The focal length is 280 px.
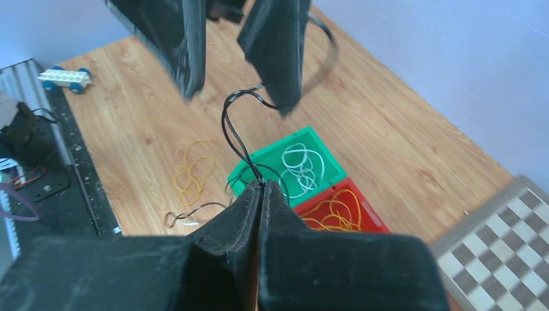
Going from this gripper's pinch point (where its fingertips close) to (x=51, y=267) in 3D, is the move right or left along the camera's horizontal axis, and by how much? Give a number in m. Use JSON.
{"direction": "left", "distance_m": 0.019}

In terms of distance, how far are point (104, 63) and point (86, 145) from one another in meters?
0.241

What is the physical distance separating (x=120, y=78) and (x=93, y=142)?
0.182 meters

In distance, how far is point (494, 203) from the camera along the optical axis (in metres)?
0.512

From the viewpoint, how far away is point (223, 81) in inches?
26.67

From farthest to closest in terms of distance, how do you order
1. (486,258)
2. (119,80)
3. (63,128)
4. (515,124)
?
1. (119,80)
2. (63,128)
3. (515,124)
4. (486,258)

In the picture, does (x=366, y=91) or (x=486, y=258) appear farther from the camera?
(x=366, y=91)

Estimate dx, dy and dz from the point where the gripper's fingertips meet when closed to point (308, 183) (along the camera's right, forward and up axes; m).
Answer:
(0.077, 0.391, -0.040)

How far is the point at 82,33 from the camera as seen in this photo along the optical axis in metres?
0.724

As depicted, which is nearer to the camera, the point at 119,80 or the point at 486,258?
the point at 486,258

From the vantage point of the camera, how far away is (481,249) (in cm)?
47.0

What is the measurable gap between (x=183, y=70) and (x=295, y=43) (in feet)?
0.212

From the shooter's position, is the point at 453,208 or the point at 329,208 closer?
the point at 329,208

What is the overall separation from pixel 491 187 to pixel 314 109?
0.391 m

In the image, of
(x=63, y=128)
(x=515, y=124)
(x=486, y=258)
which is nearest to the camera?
(x=486, y=258)

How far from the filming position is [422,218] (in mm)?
521

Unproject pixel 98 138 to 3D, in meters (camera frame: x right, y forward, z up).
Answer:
(-0.376, 0.597, 0.034)

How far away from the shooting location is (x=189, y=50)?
0.359 feet

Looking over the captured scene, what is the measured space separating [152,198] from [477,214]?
60.8 cm

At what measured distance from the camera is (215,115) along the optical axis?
62.9 cm

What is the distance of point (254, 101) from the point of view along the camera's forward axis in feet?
2.131

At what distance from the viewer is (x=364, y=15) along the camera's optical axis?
685 millimetres

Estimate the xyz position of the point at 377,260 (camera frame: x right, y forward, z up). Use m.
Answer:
(0.012, 0.031, -0.012)

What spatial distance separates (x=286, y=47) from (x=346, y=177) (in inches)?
14.13

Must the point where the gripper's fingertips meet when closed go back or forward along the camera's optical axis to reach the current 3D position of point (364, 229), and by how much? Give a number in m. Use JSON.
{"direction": "forward", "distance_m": 0.307}

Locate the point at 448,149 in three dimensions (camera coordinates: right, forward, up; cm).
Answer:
(38.1, 59.2, 1.0)

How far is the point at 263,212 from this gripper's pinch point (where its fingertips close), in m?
0.052
